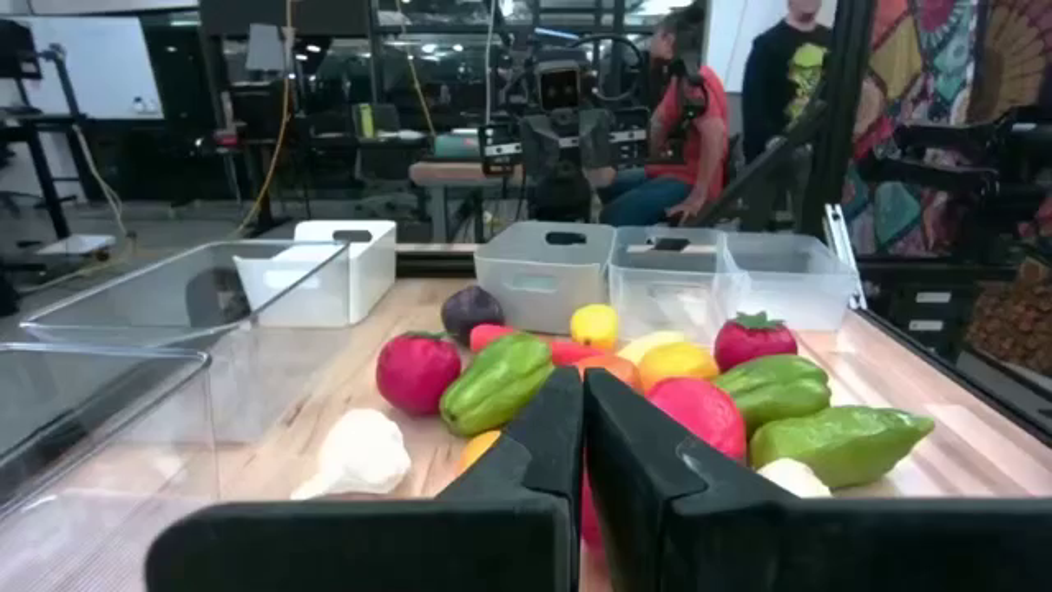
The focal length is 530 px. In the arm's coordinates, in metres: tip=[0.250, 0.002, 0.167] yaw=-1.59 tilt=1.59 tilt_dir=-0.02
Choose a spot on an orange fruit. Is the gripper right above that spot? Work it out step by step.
Orange fruit: at (678, 360)
Going straight down, the gripper lands: below the image
Error right in the image ≈ 0.105 m
Error up in the image ≈ 0.287 m
Image right, in the arm's axes = (cos(yaw), sin(yaw)) = (cos(-1.59), sin(-1.59)) = (-0.019, -1.000)
Image up, in the arm's axes = (-sin(yaw), cos(yaw)) = (1.000, -0.019)
Move = error right × image right + error up × image up = 0.105 × (-0.019, -1.000) + 0.287 × (1.000, -0.019) = (0.285, -0.110) m
Goal = tip + move = (0.250, 0.002) + (0.285, -0.110) = (0.535, -0.108) m
Length of the move = √(0.285² + (-0.110)²) = 0.305 m
Lined up (within 0.02 m)? 0.305 ≥ 0.02, so no
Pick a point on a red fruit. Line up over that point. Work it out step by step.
Red fruit: at (418, 364)
Going straight down, the gripper lands: below the image
Error right in the image ≈ -0.098 m
Error up in the image ≈ 0.272 m
Image right, in the arm's axes = (cos(yaw), sin(yaw)) = (cos(-1.59), sin(-1.59)) = (-0.019, -1.000)
Image up, in the arm's axes = (-sin(yaw), cos(yaw)) = (1.000, -0.019)
Move = error right × image right + error up × image up = -0.098 × (-0.019, -1.000) + 0.272 × (1.000, -0.019) = (0.274, 0.093) m
Goal = tip + move = (0.250, 0.002) + (0.274, 0.093) = (0.524, 0.095) m
Length of the move = √(0.274² + 0.093²) = 0.289 m
Lined up already (within 0.02 m)? 0.289 ≥ 0.02, so no
